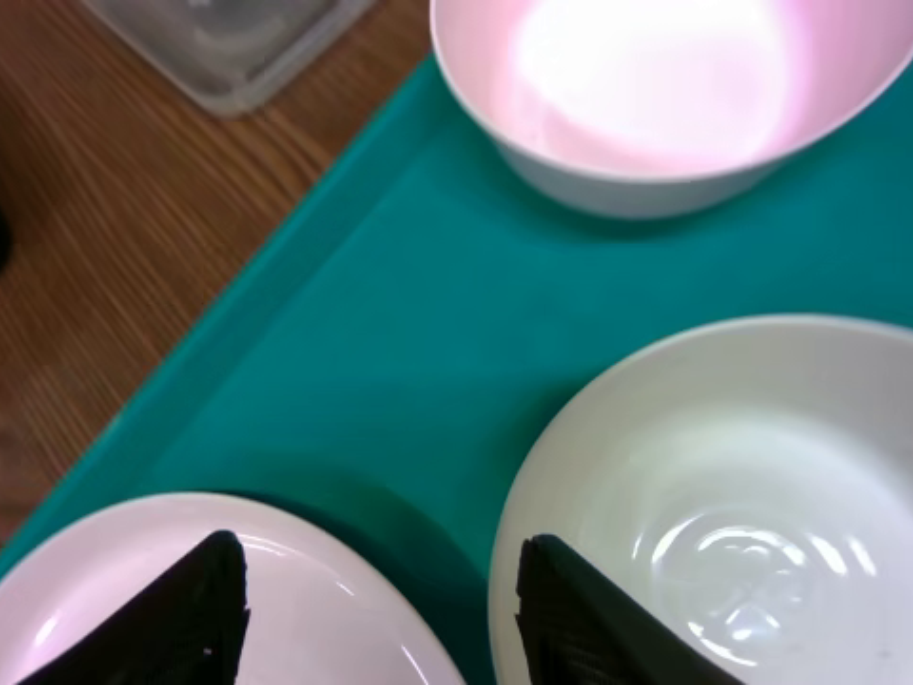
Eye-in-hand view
Does the direction the gripper faces take it within 4 centimetres of the tray at (438, 301)?
=> yes
Give me the side offset to the pink bowl at (645, 101), measured from the fingertips. I need it in centimetres.
=> right: 8.5 centimetres
How far ahead of the fingertips, in the direction they point, is the pink bowl at (645, 101)? I need it in centimetres.
=> around 14.3 centimetres
Q: in the gripper's frame, how should the end effector translate to align with the plate at (337, 630)? I need it in centimetres.
=> left: 1.2 centimetres and down: 7.0 centimetres
How far above or below the gripper's pointing line is the pink bowl at (645, 101) in the wrist camera image? I need it in centimetres.
=> up: 5.9 centimetres
What's the approach distance from the fingertips to the tray at (438, 301)? I need it in centimetres.
=> around 11.6 centimetres
